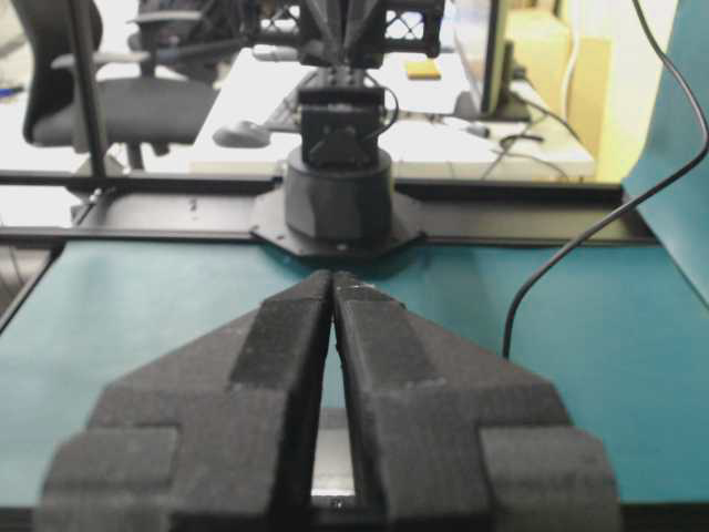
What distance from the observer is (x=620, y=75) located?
1.990 metres

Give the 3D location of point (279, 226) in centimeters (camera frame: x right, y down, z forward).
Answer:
(-7.4, -5.2, 76.2)

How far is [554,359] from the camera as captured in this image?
62.1 cm

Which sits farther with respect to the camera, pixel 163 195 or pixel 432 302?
pixel 163 195

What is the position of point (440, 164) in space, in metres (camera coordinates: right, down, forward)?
(0.130, -0.159, 1.031)

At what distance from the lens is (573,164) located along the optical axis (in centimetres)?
105.4

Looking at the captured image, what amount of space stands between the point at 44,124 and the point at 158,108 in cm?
27.2

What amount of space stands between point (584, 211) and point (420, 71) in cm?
65.5

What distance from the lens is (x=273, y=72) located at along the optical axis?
4.674 feet

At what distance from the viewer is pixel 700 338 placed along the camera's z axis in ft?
2.161

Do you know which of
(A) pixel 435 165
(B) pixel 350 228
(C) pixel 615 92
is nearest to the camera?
(B) pixel 350 228

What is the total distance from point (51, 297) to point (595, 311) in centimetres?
51.3

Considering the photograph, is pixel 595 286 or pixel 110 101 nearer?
pixel 595 286

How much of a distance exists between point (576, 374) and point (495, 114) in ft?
2.350

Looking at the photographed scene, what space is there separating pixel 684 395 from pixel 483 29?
2.595 ft

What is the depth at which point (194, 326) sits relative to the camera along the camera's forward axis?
2.097ft

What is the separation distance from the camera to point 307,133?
654 millimetres

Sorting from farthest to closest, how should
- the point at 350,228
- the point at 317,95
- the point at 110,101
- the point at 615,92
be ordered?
the point at 615,92, the point at 110,101, the point at 350,228, the point at 317,95

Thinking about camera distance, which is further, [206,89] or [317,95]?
[206,89]

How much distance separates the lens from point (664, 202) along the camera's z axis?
792 millimetres

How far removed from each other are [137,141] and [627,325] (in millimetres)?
1404

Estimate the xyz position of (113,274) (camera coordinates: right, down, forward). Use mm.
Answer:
(-232, -1, 708)

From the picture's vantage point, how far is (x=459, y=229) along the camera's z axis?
82.0cm
